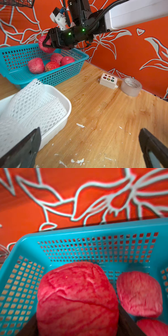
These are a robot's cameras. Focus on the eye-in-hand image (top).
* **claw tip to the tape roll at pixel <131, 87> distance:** 0.419 m
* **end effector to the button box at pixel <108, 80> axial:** 0.377 m
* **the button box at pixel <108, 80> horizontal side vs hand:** Right
